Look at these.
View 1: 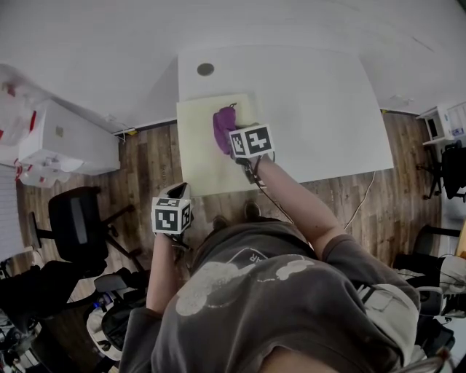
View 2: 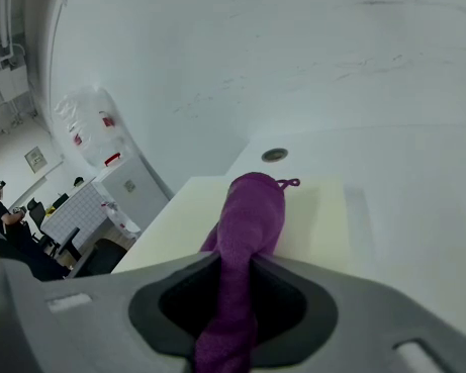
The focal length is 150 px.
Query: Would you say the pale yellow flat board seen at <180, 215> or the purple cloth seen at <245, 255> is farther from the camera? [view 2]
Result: The pale yellow flat board
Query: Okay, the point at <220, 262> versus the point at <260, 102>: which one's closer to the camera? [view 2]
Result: The point at <220, 262>
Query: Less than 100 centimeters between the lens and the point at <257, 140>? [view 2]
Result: Yes
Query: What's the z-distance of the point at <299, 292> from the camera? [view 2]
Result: 6.1 centimeters
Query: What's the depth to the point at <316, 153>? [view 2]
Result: 31.9 centimeters
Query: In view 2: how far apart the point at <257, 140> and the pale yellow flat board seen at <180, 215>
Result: 36.5 centimeters
